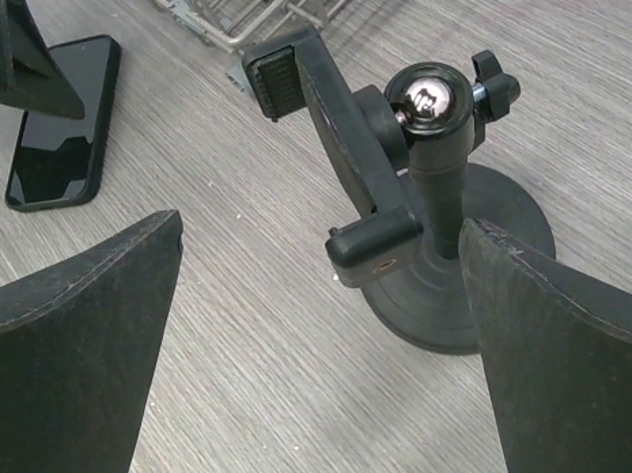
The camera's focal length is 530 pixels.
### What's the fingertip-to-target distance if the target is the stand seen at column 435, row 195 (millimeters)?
70

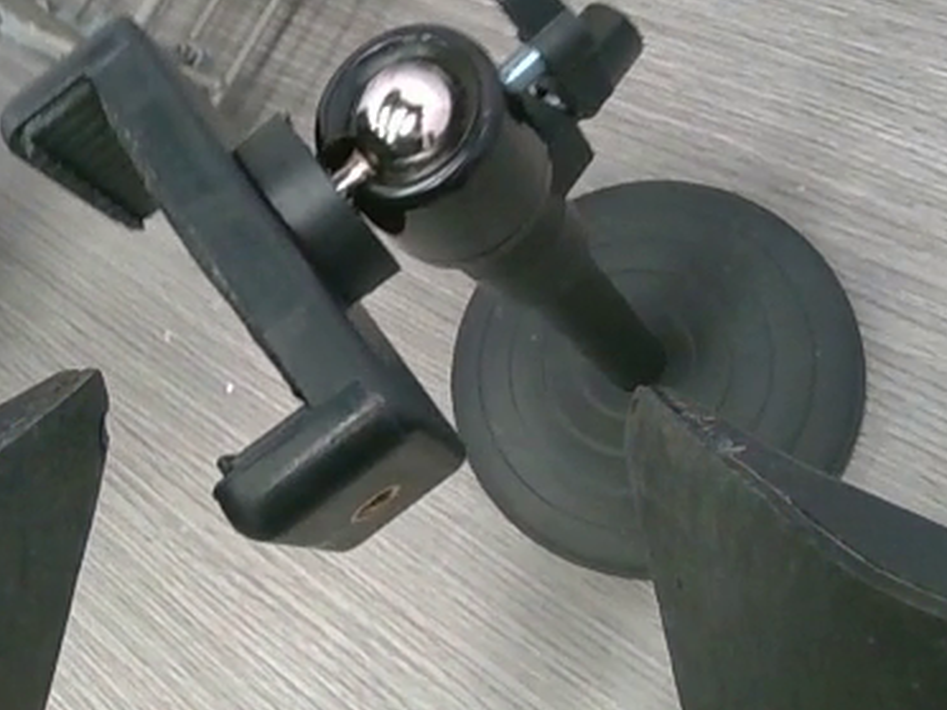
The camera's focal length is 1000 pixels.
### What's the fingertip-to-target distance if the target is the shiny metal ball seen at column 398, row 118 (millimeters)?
45

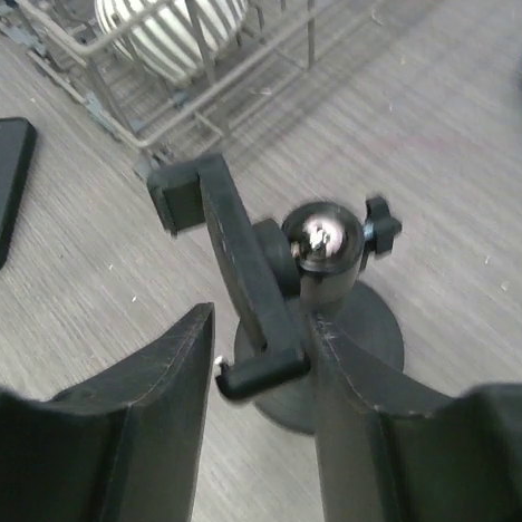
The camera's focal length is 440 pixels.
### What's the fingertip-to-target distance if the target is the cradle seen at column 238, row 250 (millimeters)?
37

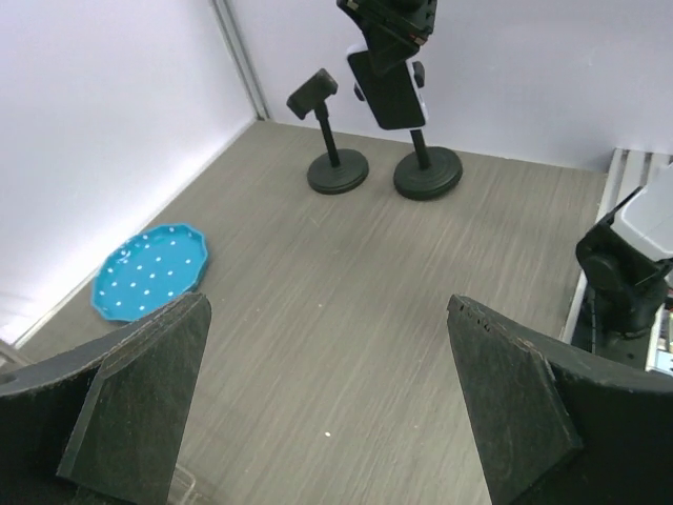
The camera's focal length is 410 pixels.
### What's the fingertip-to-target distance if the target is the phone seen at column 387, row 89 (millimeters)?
439

